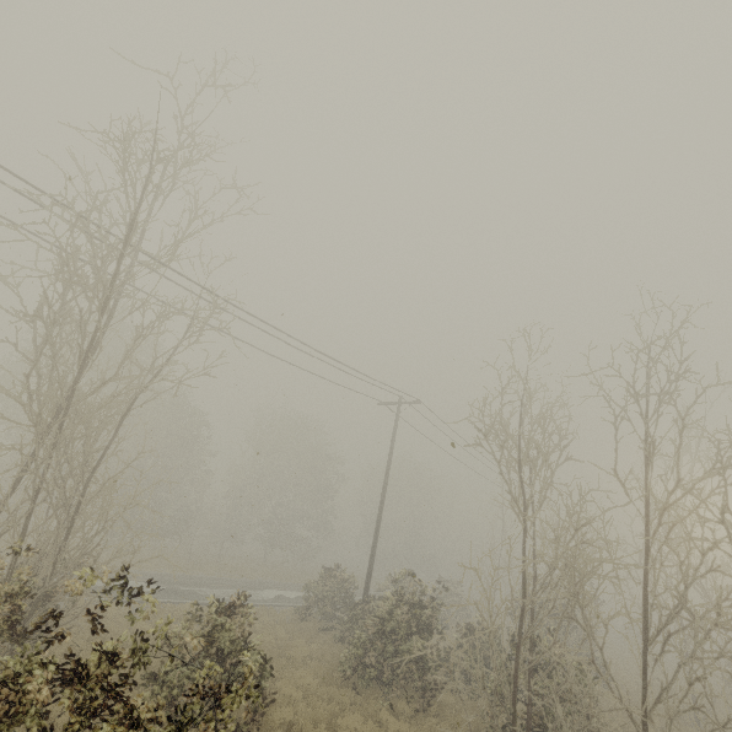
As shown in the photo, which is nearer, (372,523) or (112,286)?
(112,286)

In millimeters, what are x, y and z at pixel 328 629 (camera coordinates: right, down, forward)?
(-1877, 13109, 19468)

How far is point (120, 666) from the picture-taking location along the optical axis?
4.41 meters

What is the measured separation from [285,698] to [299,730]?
1.74 metres

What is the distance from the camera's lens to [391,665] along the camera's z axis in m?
13.4

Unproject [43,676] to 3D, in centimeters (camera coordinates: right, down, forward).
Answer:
(-308, 298, 371)

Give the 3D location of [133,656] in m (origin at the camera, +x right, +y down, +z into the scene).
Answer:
(-2.71, 3.39, 4.53)

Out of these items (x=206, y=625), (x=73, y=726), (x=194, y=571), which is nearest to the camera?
(x=73, y=726)

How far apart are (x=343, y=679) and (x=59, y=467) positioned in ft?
35.8

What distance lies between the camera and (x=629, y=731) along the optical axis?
48.8ft

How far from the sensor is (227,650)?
8.72 metres

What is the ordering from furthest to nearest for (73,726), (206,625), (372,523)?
(372,523) → (206,625) → (73,726)

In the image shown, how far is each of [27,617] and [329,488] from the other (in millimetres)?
33297

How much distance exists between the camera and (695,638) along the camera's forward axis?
697 centimetres

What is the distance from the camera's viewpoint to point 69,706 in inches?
149

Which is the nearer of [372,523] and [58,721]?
[58,721]

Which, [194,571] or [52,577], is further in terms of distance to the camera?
[194,571]

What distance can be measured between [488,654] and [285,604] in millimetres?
13770
